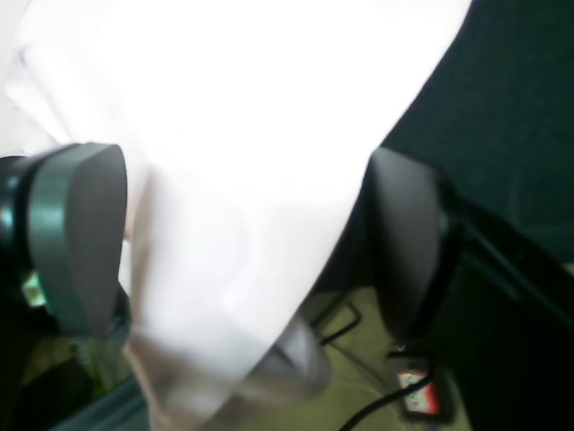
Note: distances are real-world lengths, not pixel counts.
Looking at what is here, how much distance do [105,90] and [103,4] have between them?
0.028 meters

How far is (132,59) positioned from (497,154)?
0.339 feet

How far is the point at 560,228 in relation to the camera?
113 millimetres

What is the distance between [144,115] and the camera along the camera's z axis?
0.427 feet

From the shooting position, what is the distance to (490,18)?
11.1cm

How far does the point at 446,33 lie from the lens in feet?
0.376

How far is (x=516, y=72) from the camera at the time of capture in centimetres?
11.1

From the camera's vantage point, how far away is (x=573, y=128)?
108 mm

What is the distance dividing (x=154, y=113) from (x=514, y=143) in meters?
0.096

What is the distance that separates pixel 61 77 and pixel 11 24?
71mm

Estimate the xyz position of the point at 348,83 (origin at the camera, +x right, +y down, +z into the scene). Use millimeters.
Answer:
(16, -37, 126)

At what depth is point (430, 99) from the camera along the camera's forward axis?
11.9cm

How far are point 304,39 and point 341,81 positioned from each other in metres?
0.016

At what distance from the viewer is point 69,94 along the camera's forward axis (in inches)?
5.31

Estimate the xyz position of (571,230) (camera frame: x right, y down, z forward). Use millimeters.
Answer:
(66, 3, 112)

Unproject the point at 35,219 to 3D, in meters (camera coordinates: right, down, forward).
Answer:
(-0.042, 0.001, 0.070)

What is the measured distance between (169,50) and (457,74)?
77mm

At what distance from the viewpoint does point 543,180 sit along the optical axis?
4.42 inches
